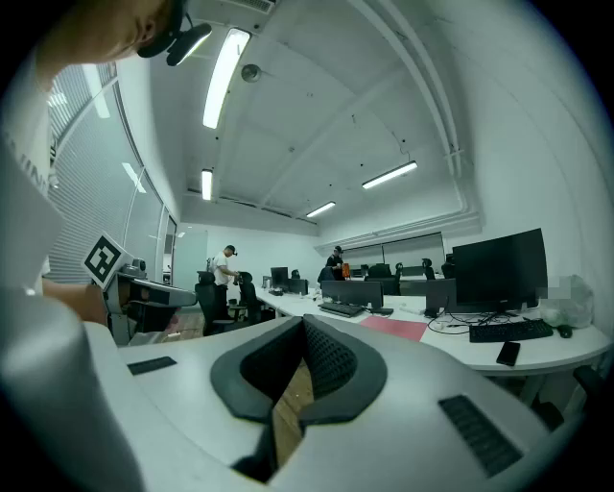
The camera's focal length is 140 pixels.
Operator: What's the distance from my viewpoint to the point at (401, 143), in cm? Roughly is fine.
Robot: 225 cm.
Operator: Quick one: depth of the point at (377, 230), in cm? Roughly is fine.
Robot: 376 cm.
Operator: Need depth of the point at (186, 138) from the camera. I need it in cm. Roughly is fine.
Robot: 206 cm.
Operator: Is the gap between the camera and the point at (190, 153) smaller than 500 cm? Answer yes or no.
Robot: Yes.
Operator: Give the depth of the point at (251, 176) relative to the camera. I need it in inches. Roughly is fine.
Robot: 137 in.
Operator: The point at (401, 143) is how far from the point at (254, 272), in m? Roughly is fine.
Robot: 5.01 m.
